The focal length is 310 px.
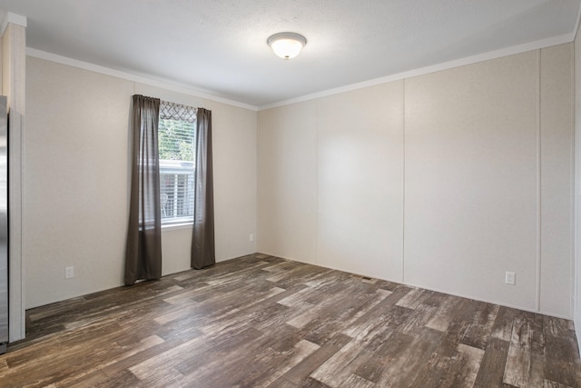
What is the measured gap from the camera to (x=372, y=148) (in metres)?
4.08

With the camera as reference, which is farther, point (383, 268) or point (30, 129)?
point (383, 268)

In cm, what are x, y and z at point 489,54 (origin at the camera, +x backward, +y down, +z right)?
(-318, -143, 206)

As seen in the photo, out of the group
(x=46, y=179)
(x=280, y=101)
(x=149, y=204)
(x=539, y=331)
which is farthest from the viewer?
(x=280, y=101)

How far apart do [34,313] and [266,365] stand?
2.46 meters

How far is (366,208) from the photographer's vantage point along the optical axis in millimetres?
4164

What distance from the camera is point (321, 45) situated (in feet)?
9.87

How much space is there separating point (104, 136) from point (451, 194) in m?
4.03

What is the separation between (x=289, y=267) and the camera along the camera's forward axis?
4629 mm

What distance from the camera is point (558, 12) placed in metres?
2.42

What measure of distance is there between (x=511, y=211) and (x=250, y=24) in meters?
3.06

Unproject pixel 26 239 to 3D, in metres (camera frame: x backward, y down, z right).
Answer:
(-3.09, 0.45, -2.64)

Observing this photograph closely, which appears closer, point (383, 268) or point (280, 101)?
point (383, 268)

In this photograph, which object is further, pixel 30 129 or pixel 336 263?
pixel 336 263

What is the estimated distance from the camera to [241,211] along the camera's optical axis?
5.27 metres

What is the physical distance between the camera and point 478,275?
331 centimetres

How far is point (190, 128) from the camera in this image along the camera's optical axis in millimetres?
4492

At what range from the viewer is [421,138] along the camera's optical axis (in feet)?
12.0

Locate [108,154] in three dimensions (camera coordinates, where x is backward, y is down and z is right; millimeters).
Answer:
(-3623, -469, -2138)

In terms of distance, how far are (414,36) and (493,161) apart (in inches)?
59.4

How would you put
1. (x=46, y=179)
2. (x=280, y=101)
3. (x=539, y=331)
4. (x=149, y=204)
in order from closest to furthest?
(x=539, y=331)
(x=46, y=179)
(x=149, y=204)
(x=280, y=101)

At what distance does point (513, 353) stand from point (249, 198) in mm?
4064

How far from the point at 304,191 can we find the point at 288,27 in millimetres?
2629
